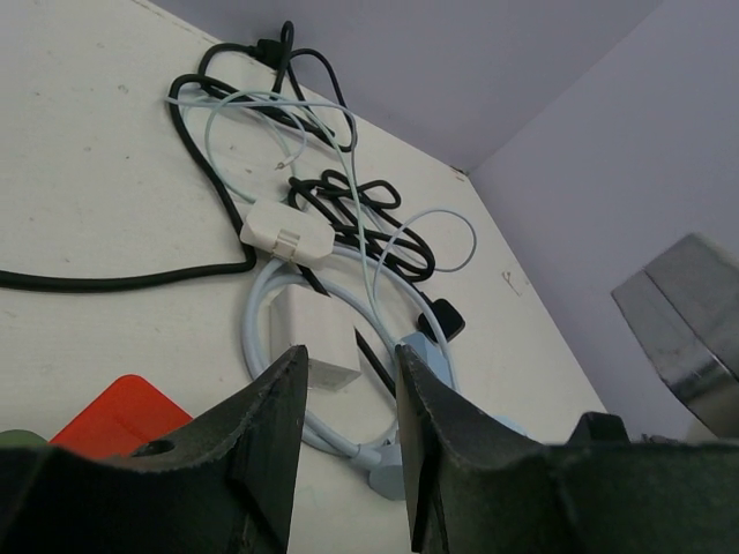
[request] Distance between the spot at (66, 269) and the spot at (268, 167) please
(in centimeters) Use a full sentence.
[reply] The distance separating the spot at (66, 269) and the spot at (268, 167) is roughly 21.5 cm.
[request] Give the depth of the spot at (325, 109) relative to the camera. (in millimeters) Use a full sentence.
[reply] The spot at (325, 109) has a depth from the camera of 573 mm.
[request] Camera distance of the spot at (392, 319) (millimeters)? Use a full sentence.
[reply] Looking through the camera, the spot at (392, 319) is about 407 mm away.
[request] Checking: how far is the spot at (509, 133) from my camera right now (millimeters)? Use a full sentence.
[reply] The spot at (509, 133) appears at a camera distance of 850 mm.
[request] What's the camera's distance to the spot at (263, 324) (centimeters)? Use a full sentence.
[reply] The spot at (263, 324) sits 29.6 cm from the camera.
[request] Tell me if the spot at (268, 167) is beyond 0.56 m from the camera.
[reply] No
